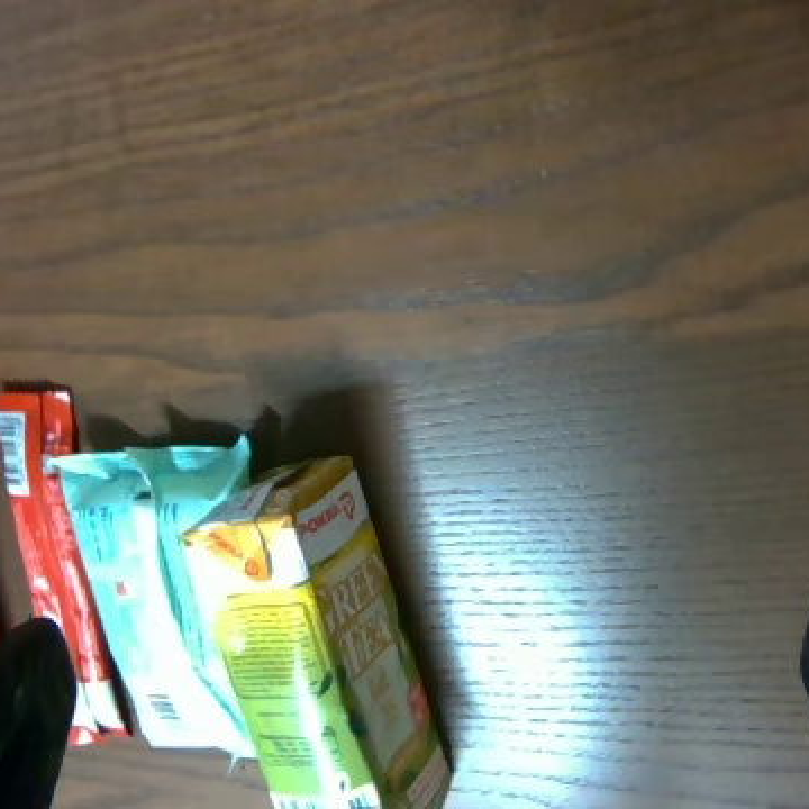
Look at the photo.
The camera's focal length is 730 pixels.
> If the package @ (282, 551) drifted to the left in the image and the red snack packet @ (32, 416) didn't move, would the two get closer horizontally?
a: yes b: no
a
> Reading the scene left to right like a line of text, which comes first, the package @ (282, 551) or the red snack packet @ (32, 416)?
a: the package b: the red snack packet
b
> Where should a text box go to avoid covering the pale green packet @ (142, 493), left or right?
a: right b: left
a
